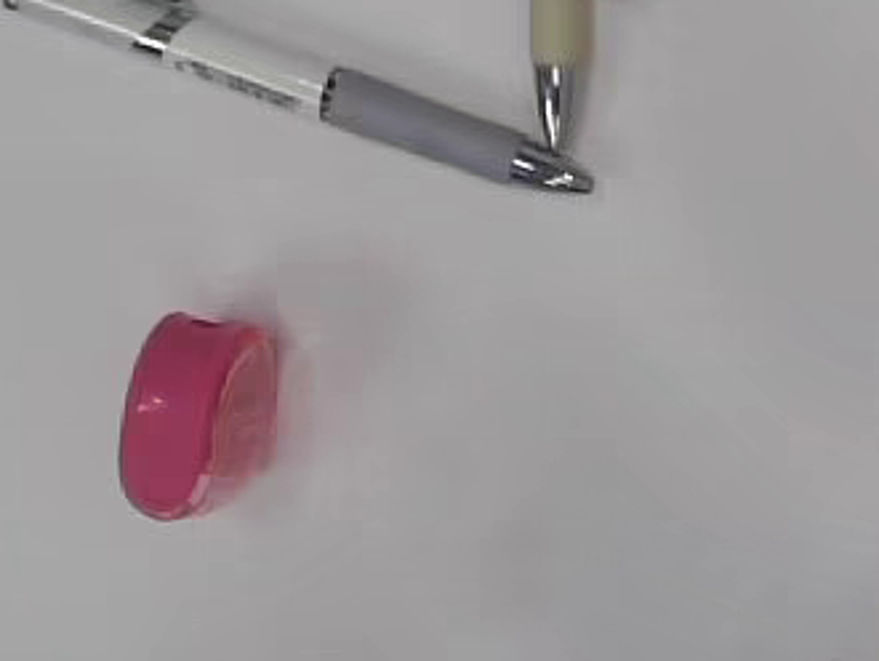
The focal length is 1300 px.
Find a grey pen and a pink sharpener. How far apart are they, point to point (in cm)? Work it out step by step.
Grey pen: at (249, 75), depth: about 26.5 cm
Pink sharpener: at (195, 409), depth: about 25.5 cm
Gap across the image: about 6.8 cm
Depth gap = 26.5 - 25.5 = 1.0 cm
Distance = sqrt(gap across the image^2 + depth gap^2) = sqrt(6.8^2 + 1.0^2) = 6.9 cm
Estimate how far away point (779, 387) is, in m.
0.28
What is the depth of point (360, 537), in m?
0.29
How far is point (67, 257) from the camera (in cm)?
28.5
